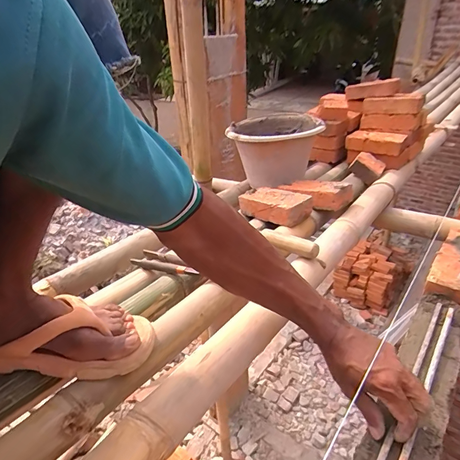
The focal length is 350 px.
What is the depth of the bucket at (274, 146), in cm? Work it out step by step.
Opposite edges: (225, 129), (325, 129)
True size ≈ 27.5 cm
Size in the image = 325 − 225 = 100 px
Depth = focal length × true size / size in the image = 350 × 27.5 / 100 = 96.2 cm
